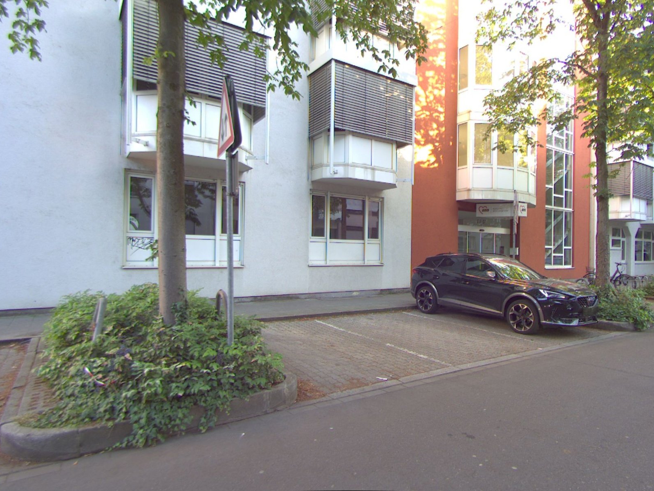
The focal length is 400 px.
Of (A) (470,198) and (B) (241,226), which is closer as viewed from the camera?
(B) (241,226)

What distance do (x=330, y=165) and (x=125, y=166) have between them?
4810mm

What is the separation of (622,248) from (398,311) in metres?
21.2

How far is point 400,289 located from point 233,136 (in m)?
10.3

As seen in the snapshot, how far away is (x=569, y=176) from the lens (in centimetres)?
2019

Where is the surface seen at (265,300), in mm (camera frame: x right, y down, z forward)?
(-1543, 1363, 10379)

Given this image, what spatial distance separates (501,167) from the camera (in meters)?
14.9

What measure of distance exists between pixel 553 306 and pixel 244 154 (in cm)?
736

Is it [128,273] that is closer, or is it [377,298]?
[128,273]

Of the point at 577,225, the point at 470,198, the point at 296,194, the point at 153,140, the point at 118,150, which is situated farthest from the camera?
the point at 577,225

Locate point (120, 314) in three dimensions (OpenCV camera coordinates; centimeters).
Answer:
(-258, 83, 521)

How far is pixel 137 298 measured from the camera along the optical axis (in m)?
5.22

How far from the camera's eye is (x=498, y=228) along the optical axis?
1760cm

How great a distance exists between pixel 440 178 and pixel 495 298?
753 cm

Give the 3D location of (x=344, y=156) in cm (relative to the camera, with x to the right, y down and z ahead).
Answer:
(50, -231, 1097)

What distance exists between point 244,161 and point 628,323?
9285 millimetres

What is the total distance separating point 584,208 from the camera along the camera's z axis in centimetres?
2081

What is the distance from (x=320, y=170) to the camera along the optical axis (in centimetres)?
1116

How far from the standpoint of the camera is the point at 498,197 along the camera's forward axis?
1515 centimetres

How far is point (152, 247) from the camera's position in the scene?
168 inches

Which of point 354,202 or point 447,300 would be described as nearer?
point 447,300

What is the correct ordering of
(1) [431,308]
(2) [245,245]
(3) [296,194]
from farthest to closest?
(3) [296,194]
(2) [245,245]
(1) [431,308]

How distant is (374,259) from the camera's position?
514 inches
